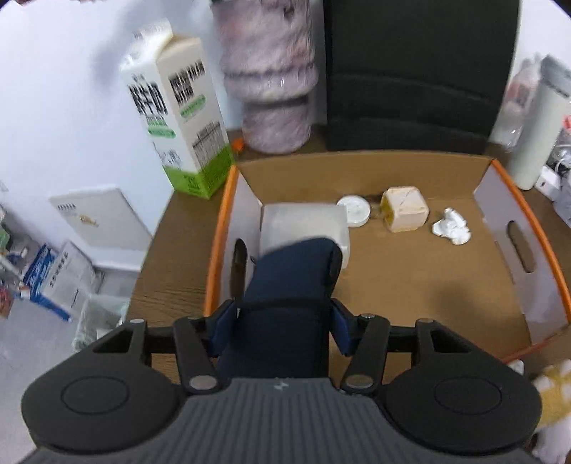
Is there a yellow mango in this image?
No
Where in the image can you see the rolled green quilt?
I can't see the rolled green quilt here.
